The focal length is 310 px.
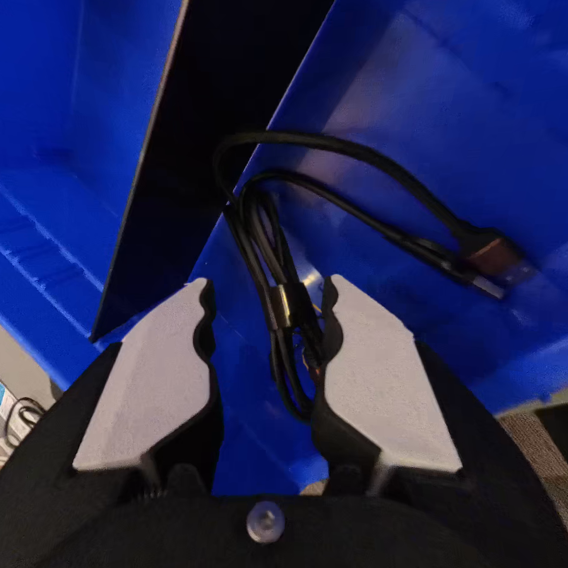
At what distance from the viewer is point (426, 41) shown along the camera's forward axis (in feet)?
0.40

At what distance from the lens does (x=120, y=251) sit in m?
0.13

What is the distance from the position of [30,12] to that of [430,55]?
0.648ft

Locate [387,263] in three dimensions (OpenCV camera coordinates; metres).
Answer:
(0.050, -0.009, 0.159)

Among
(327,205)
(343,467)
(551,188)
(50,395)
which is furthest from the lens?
(50,395)

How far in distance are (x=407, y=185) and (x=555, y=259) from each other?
7.0cm

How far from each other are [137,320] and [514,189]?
19.9 cm

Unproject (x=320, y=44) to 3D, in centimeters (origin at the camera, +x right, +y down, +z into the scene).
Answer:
(1.4, -9.7, 13.6)

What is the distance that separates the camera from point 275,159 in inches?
6.41

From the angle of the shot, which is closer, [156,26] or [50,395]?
[156,26]

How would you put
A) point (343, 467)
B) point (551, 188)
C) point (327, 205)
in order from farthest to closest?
point (327, 205) → point (551, 188) → point (343, 467)

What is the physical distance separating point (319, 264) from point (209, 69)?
0.10 m

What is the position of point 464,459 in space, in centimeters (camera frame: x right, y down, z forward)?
(3.5, 3.5, 6.1)

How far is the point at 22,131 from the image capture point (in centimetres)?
19.9

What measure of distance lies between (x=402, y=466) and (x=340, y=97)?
139mm

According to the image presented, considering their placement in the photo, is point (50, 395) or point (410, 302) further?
point (50, 395)

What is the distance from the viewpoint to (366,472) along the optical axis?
0.208 feet

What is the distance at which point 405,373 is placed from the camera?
0.08 m

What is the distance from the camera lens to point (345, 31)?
0.13 m

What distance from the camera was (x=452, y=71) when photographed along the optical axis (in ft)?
0.40

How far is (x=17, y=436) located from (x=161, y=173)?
3.299 feet

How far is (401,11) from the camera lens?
12.0 cm
